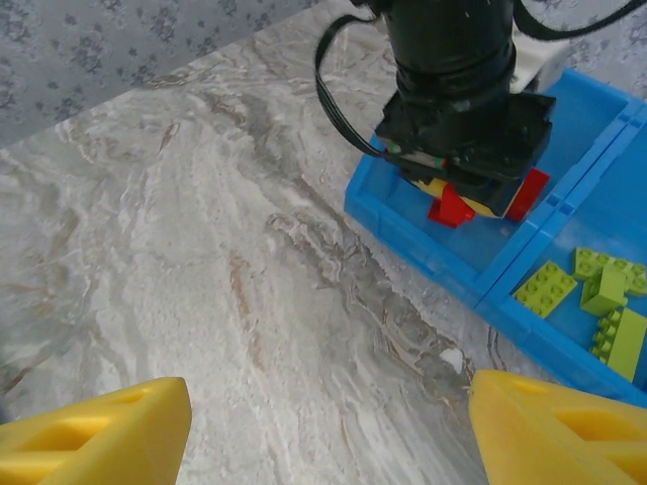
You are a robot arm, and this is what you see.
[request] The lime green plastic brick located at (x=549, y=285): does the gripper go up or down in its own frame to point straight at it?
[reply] down
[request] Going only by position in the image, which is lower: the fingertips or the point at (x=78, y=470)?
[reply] the point at (x=78, y=470)
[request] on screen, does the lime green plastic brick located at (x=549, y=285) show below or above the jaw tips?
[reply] above
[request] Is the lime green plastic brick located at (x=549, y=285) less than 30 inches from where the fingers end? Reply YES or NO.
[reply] YES
